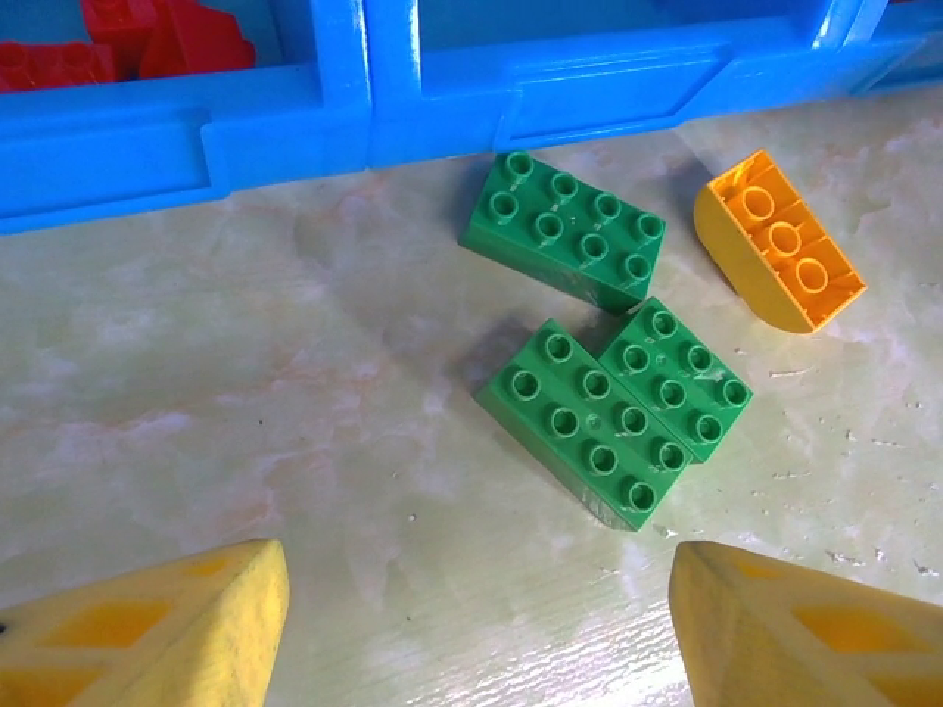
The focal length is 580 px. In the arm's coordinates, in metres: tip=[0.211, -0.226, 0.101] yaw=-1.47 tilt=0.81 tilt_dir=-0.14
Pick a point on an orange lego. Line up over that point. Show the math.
Orange lego: pixel (761, 234)
Spot straight below the gripper: (409, 524)
Error right in the image ≈ 0.121 m
Error up in the image ≈ 0.101 m
Image right, in the arm's axes = (cos(yaw), sin(yaw)) = (cos(-1.47), sin(-1.47)) = (0.101, -0.995)
Image up, in the arm's axes = (-sin(yaw), cos(yaw)) = (0.995, 0.101)
Move = error right × image right + error up × image up = 0.121 × (0.101, -0.995) + 0.101 × (0.995, 0.101) = (0.113, -0.110) m
Target = tip + move = (0.211, -0.226) + (0.113, -0.110) = (0.324, -0.336) m
Distance to move = √(0.113² + (-0.110)²) = 0.158 m
Lined up before the move (within 0.02 m)? 0.158 ≥ 0.02, so no
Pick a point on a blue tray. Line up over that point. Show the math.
Blue tray: pixel (136, 146)
Spot straight below the gripper: (409, 524)
Error right in the image ≈ -0.076 m
Error up in the image ≈ 0.087 m
Image right, in the arm's axes = (cos(yaw), sin(yaw)) = (cos(-1.47), sin(-1.47)) = (0.101, -0.995)
Image up, in the arm's axes = (-sin(yaw), cos(yaw)) = (0.995, 0.101)
Move = error right × image right + error up × image up = -0.076 × (0.101, -0.995) + 0.087 × (0.995, 0.101) = (0.079, 0.084) m
Target = tip + move = (0.211, -0.226) + (0.079, 0.084) = (0.290, -0.142) m
Distance to move = √(0.079² + 0.084²) = 0.115 m
Lined up before the move (within 0.02 m)? 0.115 ≥ 0.02, so no
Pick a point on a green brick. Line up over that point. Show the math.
Green brick: pixel (565, 231)
Spot straight below the gripper: (409, 524)
Error right in the image ≈ 0.045 m
Error up in the image ≈ 0.093 m
Image right, in the arm's axes = (cos(yaw), sin(yaw)) = (cos(-1.47), sin(-1.47)) = (0.101, -0.995)
Image up, in the arm's axes = (-sin(yaw), cos(yaw)) = (0.995, 0.101)
Move = error right × image right + error up × image up = 0.045 × (0.101, -0.995) + 0.093 × (0.995, 0.101) = (0.097, -0.035) m
Target = tip + move = (0.211, -0.226) + (0.097, -0.035) = (0.308, -0.261) m
Distance to move = √(0.097² + (-0.035)²) = 0.103 m
Lined up before the move (within 0.02 m)? 0.103 ≥ 0.02, so no
